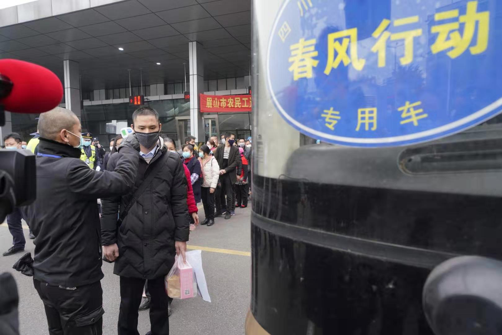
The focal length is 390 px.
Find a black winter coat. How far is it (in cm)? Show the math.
Location: (72, 212)
Opposite edges: (56, 284), (79, 149)
Apparent size = √((79 - 56)² + (284 - 149)²) = 137 px
True size ≈ 76.0 cm
Depth = focal length · true size / apparent size = 390 · 76.0 / 137 = 216.4 cm
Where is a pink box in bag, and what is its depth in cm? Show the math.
Location: (187, 282)
Opposite edges: (186, 264), (187, 297)
Apparent size = √((187 - 186)² + (297 - 264)²) = 33 px
True size ≈ 22.7 cm
Depth = focal length · true size / apparent size = 390 · 22.7 / 33 = 268.3 cm
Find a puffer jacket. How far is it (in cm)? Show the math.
Location: (148, 219)
Opposite edges: (132, 277), (166, 149)
Apparent size = √((166 - 132)² + (277 - 149)²) = 132 px
True size ≈ 85.3 cm
Depth = focal length · true size / apparent size = 390 · 85.3 / 132 = 252.0 cm
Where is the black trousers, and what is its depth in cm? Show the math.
Location: (16, 227)
Opposite edges: (14, 207), (19, 246)
Apparent size = √((19 - 14)² + (246 - 207)²) = 39 px
True size ≈ 46.6 cm
Depth = focal length · true size / apparent size = 390 · 46.6 / 39 = 466.0 cm
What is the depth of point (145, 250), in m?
2.497
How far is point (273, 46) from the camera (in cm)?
147.6
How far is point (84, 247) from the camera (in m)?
2.195
